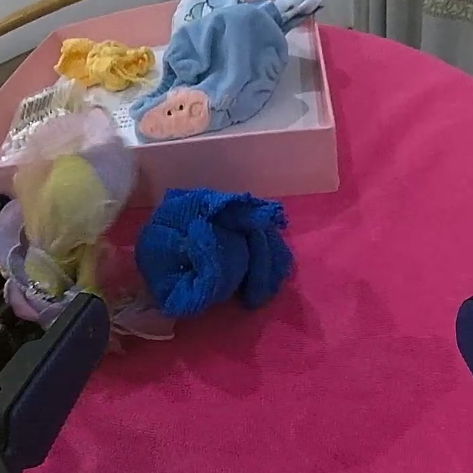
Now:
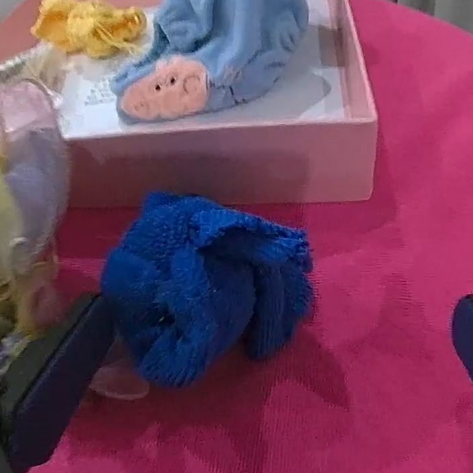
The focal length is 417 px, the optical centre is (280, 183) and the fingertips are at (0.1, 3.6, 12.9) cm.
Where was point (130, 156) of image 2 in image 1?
[148, 165]
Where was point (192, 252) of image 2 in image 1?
[203, 220]
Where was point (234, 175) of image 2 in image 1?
[230, 176]
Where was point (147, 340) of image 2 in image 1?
[171, 286]
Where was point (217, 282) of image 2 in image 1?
[222, 241]
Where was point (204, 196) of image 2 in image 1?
[209, 188]
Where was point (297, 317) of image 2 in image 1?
[281, 277]
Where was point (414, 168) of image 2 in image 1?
[374, 167]
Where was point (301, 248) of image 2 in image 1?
[278, 210]
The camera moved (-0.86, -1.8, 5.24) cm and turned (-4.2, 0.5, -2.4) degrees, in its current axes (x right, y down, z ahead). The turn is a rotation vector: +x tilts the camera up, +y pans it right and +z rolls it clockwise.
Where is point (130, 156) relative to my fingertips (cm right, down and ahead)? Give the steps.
In image 1: (148, 165)
Lens distortion: small
Without the rotation = (148, 165) rotated by (4.2, -0.5, 2.4) degrees = (145, 128)
Disparity in y = 128 - 156 = -28 px
Pixels from centre = 128 - 183 = -55 px
Depth = (focal length · move down - pixels from centre · move ahead) / disparity = (417 · (-1.8) - (-55) · 5.24) / (-28) = (-750.6 - (-288.2)) / (-28) = -462.4 / (-28) = 16.5 cm
Right of the camera ≈ -6.2 cm
Down from the camera ≈ -1.1 cm
Offset = (right, down, depth) - fingertips = (-6.2, -1.1, 16.5) - (0.1, 3.6, 12.9) = (-6.3, -4.7, 3.6) cm
Between the fingers? no
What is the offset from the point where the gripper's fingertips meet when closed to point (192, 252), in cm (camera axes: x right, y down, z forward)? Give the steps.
In image 1: (203, 220)
Lens distortion: small
Without the rotation = (203, 220) rotated by (4.2, -0.5, 2.4) degrees = (199, 186)
Disparity in y = 186 - 252 = -66 px
Pixels from centre = 186 - 183 = 3 px
Depth = (focal length · move down - pixels from centre · move ahead) / disparity = (417 · (-1.8) - 3 · 5.24) / (-66) = (-750.6 - 15.72) / (-66) = -766.32 / (-66) = 11.6 cm
Right of the camera = (x - centre x) · depth / focal length = (192 - 280) · 11.6 / 417 = -2.4 cm
Down from the camera = (y - centre y) · depth / focal length = (252 - 183) · 11.6 / 417 = 1.9 cm
Offset = (right, down, depth) - fingertips = (-2.4, 1.9, 11.6) - (0.1, 3.6, 12.9) = (-2.5, -1.7, -1.3) cm
Between the fingers? no
